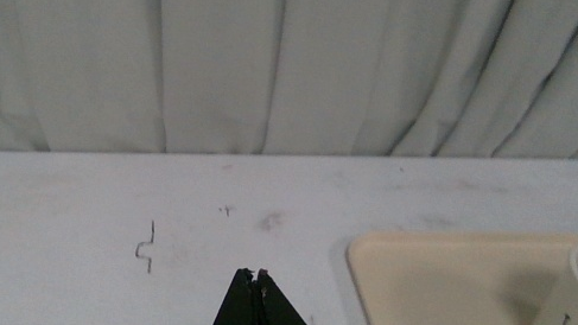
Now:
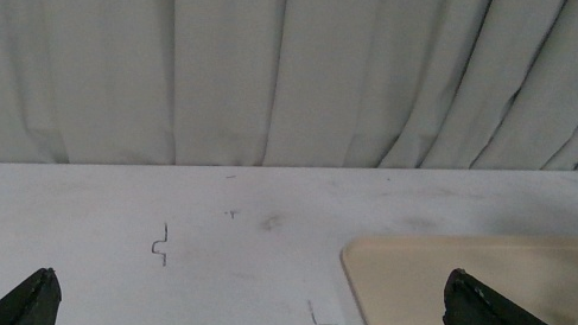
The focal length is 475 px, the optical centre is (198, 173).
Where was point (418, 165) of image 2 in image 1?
[435, 152]
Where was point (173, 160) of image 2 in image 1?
[164, 148]
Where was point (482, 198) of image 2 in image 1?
[506, 192]
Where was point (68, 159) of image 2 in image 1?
[48, 147]
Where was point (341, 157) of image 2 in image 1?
[349, 145]
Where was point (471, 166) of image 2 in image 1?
[494, 154]
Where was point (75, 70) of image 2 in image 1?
[49, 49]
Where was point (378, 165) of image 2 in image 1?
[390, 152]
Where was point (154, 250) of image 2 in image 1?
[139, 254]
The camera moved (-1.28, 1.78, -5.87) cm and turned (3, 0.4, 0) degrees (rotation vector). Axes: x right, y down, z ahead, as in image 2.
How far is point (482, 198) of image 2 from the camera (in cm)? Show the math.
Match in image 1: (506, 192)
Lens distortion: small
Without the rotation = (506, 192) rotated by (-3, -0.4, 0) degrees = (502, 217)
Shift in x = 502 - 482 = 20 px
Pixels from centre = 502 - 198 = 304 px
Depth = (focal length * move right - pixels from centre * move ahead) / shift = (475 * (-1.28) - 304 * (-5.87)) / 20 = (-608 - (-1784.48)) / 20 = 1176.48 / 20 = 58.8 cm
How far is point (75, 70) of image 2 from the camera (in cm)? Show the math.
Match in image 1: (49, 49)
Lens distortion: small
Without the rotation = (49, 49) rotated by (-3, -0.4, 0) degrees = (47, 75)
Shift in x = 47 - 75 = -28 px
Pixels from centre = 47 - 198 = -151 px
Depth = (focal length * move right - pixels from centre * move ahead) / shift = (475 * (-1.28) - (-151) * (-5.87)) / (-28) = (-608 - 886.37) / (-28) = -1494.37 / (-28) = 53.4 cm
